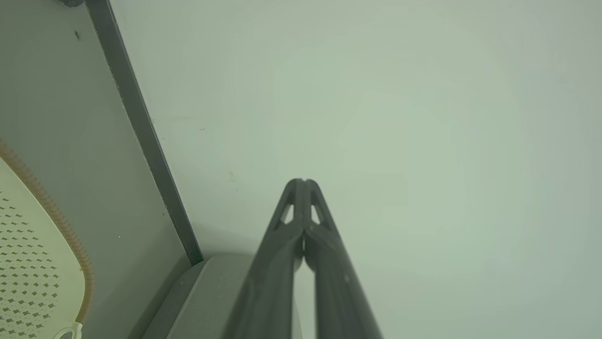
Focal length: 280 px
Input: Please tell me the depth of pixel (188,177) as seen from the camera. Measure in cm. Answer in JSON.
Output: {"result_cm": 72.5}
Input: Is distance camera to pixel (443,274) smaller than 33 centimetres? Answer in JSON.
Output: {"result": false}
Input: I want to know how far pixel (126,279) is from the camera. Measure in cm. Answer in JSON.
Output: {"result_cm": 62.0}
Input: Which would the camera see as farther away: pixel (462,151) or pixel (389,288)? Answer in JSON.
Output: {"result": "pixel (389,288)"}
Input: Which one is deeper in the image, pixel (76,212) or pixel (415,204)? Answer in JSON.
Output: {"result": "pixel (415,204)"}
